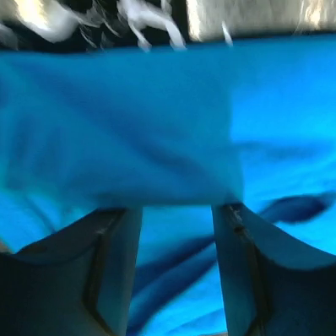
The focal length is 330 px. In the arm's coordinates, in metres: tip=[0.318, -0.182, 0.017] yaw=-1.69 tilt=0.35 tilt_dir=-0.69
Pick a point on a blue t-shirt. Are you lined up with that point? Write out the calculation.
Blue t-shirt: pixel (163, 112)
Where the gripper would land: (176, 191)
Gap right in the image ≈ -0.005 m
Gap up in the image ≈ 0.041 m
Image right, in the arm's axes = (cos(yaw), sin(yaw)) = (cos(-1.69), sin(-1.69)) = (-0.119, -0.993)
Image up, in the arm's axes = (-sin(yaw), cos(yaw)) = (0.993, -0.119)
Move = gap right × image right + gap up × image up = -0.005 × (-0.119, -0.993) + 0.041 × (0.993, -0.119) = (0.041, 0.000) m
New position = tip + move = (0.318, -0.182) + (0.041, 0.000) = (0.359, -0.182) m
Distance to move = √(0.041² + 0.000²) = 0.041 m
Lined up (within 0.02 m)? 0.041 ≥ 0.02, so no
